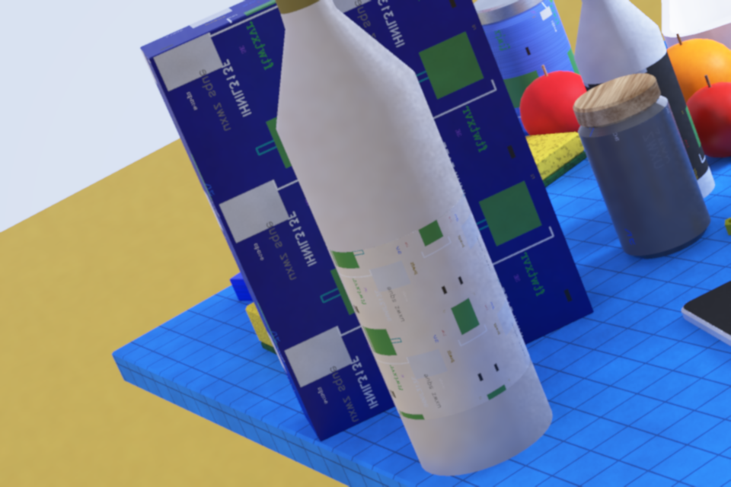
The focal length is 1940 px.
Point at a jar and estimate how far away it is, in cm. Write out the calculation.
Pixel: (641, 167)
Endpoints: (609, 80), (674, 253)
Size in the image = √((674 − 609)² + (253 − 80)²) = 185 px
Actual size ≈ 13.1 cm
Distance = focal length × actual size / size in the image = 1940 × 13.1 / 185 = 137.4 cm
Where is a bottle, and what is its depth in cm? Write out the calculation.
Pixel: (405, 244)
Endpoints: (330, 254), (465, 200)
Size in the image = √((465 − 330)² + (254 − 200)²) = 145 px
Actual size ≈ 8.6 cm
Distance = focal length × actual size / size in the image = 1940 × 8.6 / 145 = 115.1 cm
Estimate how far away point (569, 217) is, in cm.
152.9
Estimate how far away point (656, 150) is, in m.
1.345
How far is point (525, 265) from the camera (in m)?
1.309
